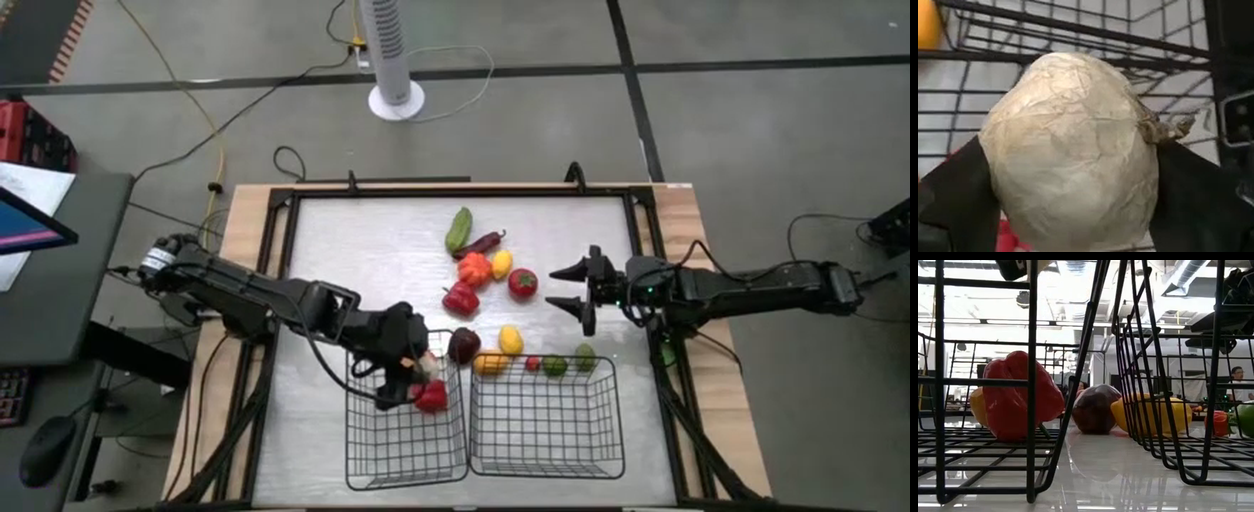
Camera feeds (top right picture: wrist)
true width of the white garlic at [1070, 152]:
4.3 cm.
the white garlic at [1070, 152] z distance from camera:
8.5 cm.
